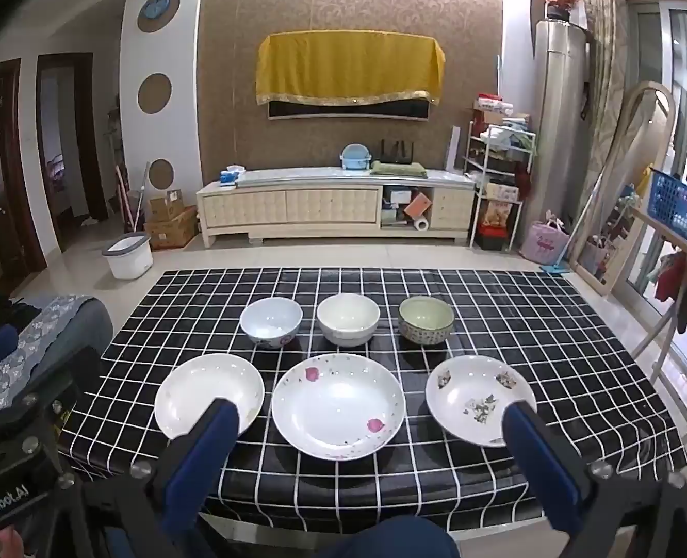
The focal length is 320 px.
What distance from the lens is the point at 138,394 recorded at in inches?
16.27

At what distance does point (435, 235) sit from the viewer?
2.185m

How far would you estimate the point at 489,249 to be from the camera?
2.121 m

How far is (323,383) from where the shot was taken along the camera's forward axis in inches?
16.91

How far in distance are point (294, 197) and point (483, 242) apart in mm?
1366

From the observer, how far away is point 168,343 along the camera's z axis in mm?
526

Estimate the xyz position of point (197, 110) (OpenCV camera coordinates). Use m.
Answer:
(-1.035, -1.192, 1.774)

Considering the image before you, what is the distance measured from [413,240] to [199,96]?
1878mm

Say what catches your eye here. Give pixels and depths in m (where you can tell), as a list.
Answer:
- black checked table (550,322)
- pink-flowered plate (337,405): 0.401 m
- white bowl (347,319): 0.548 m
- plain white plate (203,391)
- pale blue bowl (270,322): 0.547 m
- green bowl (426,319)

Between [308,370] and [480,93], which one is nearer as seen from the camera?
[308,370]

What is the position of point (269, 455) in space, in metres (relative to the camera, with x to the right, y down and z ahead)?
(-0.097, 0.217, 0.335)

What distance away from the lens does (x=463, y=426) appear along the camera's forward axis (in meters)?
0.348

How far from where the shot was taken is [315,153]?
2.075m

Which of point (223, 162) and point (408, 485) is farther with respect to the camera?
point (223, 162)

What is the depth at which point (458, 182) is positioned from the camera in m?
1.972

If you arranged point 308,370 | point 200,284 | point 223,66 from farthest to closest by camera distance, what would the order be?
point 223,66 → point 200,284 → point 308,370

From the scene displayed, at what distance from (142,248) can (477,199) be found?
92.13 inches

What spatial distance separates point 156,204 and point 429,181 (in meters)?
1.958
